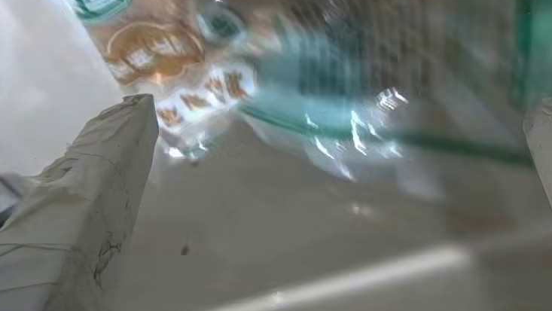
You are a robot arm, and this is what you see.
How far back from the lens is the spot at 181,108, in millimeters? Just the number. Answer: 218
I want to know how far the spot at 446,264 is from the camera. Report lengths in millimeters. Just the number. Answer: 201
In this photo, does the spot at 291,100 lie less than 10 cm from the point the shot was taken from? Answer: no
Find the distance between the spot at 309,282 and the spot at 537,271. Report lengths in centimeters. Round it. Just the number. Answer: 10
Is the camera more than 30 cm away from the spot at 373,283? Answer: no
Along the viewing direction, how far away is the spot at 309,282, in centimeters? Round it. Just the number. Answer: 23
